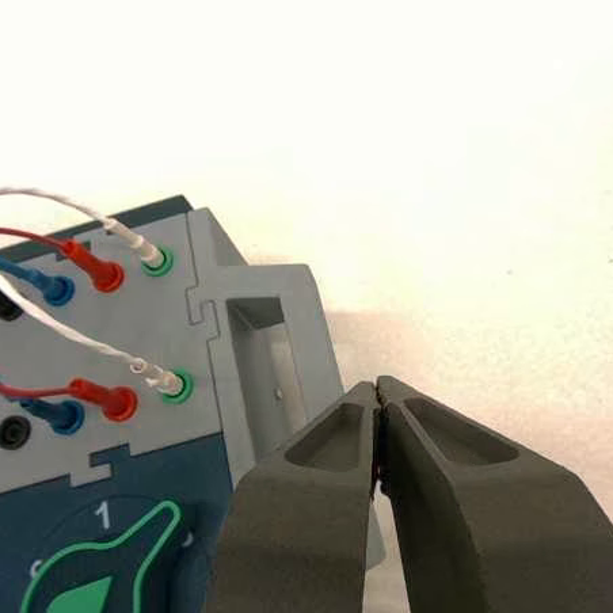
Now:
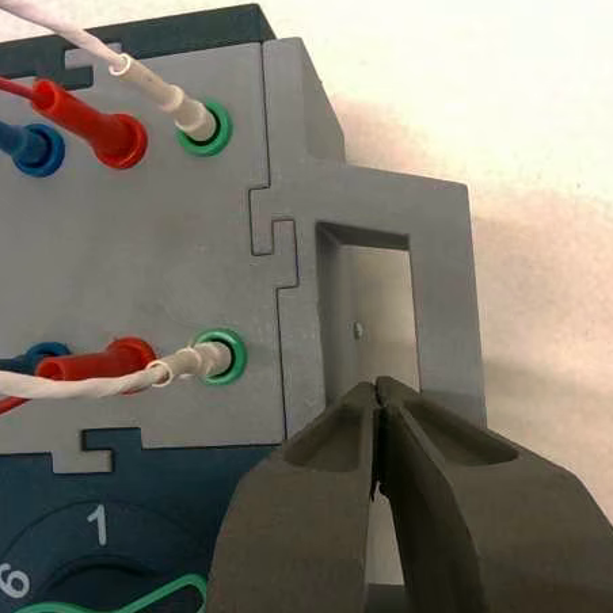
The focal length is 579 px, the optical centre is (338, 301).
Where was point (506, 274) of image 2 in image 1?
[390, 347]
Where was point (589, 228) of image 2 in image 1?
[439, 309]
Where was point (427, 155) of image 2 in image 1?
[327, 279]
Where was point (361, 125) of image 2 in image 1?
hidden
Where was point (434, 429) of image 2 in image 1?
on the gripper
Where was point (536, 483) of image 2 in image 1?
on the gripper
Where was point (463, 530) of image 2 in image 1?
on the gripper
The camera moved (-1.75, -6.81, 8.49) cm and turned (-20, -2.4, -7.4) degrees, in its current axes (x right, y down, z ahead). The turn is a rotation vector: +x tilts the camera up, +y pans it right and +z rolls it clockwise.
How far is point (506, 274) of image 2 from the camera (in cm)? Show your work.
Same point in image 1: (390, 347)
Lens distortion: small
Without the rotation = (390, 347) rotated by (20, 2.4, 7.4) degrees = (424, 150)
Disparity in y = 150 - 274 = -124 px
Pixels from centre = 150 - 301 = -151 px
Depth = (focal length × move down - pixels from centre × move ahead) / disparity = (579 × (-6.81) - (-151) × 8.49) / (-124) = (-3942.99 - (-1281.99)) / (-124) = -2661 / (-124) = 21.5 cm
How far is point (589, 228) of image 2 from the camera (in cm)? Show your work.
Same point in image 1: (439, 309)
Lens distortion: small
Without the rotation = (439, 309) rotated by (20, 2.4, 7.4) degrees = (482, 115)
Disparity in y = 115 - 228 = -113 px
Pixels from centre = 115 - 301 = -186 px
Depth = (focal length × move down - pixels from centre × move ahead) / disparity = (579 × (-6.81) - (-186) × 8.49) / (-113) = (-3942.99 - (-1579.14)) / (-113) = -2363.85 / (-113) = 20.9 cm
